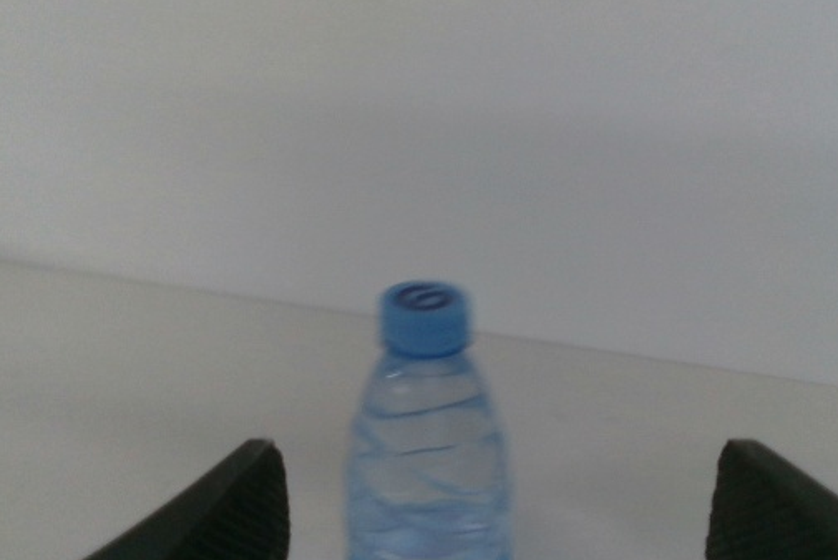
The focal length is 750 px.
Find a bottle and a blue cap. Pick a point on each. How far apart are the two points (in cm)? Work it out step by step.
Bottle: pixel (425, 464), depth ≈ 24.4 cm
Blue cap: pixel (422, 304), depth ≈ 23.4 cm
Difference across the image ≈ 5.2 cm
Depth difference = 24.4 − 23.4 = 1.0 cm
Distance = √(difference across the image² + depth difference²) = √(5.2² + 1.0²) = 5.3 cm
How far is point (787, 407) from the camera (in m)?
0.499
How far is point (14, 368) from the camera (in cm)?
49.3
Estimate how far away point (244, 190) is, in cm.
56.5
